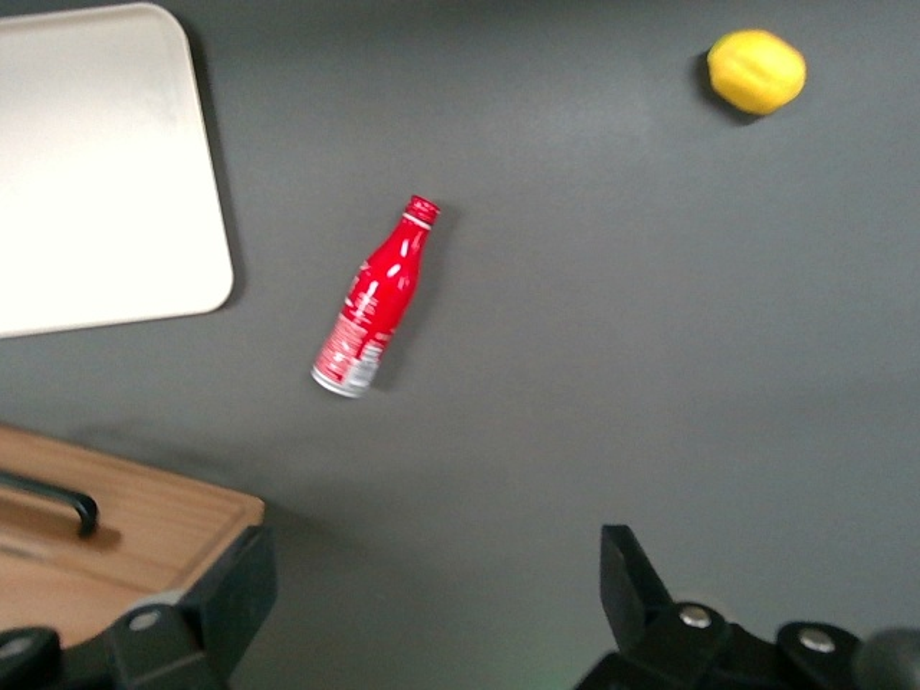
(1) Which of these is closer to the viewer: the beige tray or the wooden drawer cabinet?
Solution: wooden drawer cabinet
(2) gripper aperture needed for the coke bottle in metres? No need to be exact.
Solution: 0.05
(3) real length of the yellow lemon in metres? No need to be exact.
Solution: 0.08
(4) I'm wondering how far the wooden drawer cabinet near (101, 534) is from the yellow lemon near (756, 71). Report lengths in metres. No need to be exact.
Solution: 0.65
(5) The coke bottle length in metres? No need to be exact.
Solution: 0.19
